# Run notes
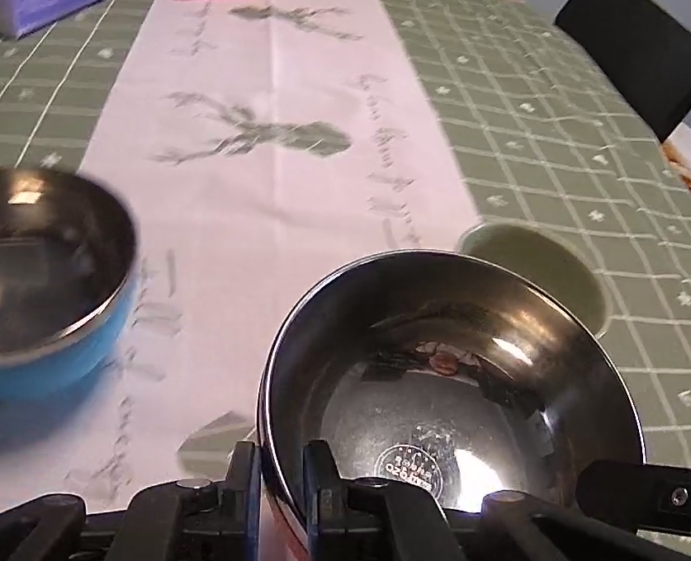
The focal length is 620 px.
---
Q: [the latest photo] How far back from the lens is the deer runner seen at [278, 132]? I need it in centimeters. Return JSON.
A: {"estimate_cm": 48.8}
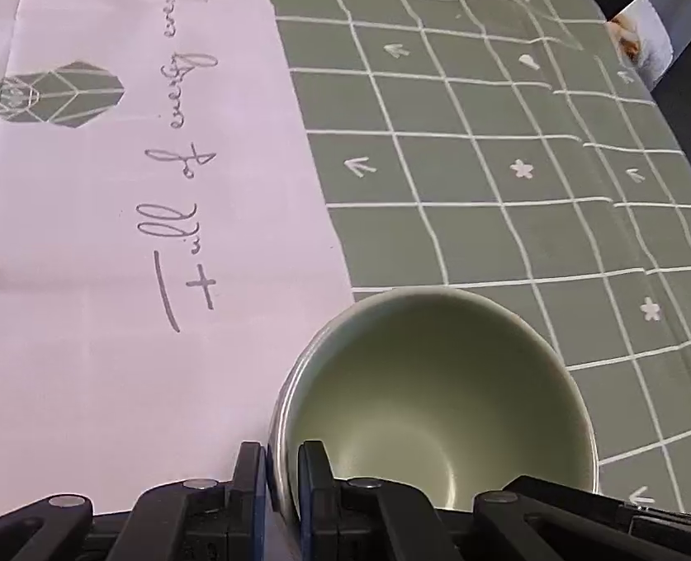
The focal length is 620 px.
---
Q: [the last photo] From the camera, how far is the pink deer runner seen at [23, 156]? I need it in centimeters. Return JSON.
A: {"estimate_cm": 25.5}
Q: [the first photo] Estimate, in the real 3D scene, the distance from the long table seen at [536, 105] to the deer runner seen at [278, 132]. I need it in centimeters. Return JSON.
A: {"estimate_cm": 32.1}
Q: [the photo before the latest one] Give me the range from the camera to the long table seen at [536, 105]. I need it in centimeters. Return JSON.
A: {"estimate_cm": 64.8}
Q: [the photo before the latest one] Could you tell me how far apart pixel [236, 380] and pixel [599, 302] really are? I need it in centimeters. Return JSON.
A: {"estimate_cm": 21.2}
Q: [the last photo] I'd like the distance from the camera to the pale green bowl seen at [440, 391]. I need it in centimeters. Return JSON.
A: {"estimate_cm": 19.9}
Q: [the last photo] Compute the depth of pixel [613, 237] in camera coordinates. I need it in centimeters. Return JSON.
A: {"estimate_cm": 33.4}
